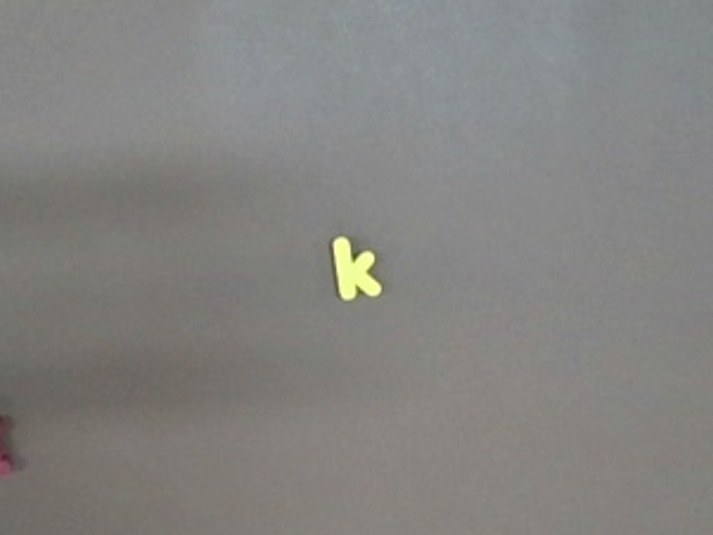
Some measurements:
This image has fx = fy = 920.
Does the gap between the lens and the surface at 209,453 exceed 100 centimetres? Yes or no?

no

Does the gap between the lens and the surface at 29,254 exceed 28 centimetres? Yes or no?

yes

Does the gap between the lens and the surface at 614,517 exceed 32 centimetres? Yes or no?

yes

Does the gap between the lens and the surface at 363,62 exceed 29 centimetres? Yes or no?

yes

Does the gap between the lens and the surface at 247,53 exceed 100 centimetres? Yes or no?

no

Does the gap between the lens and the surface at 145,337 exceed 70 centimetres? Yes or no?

no

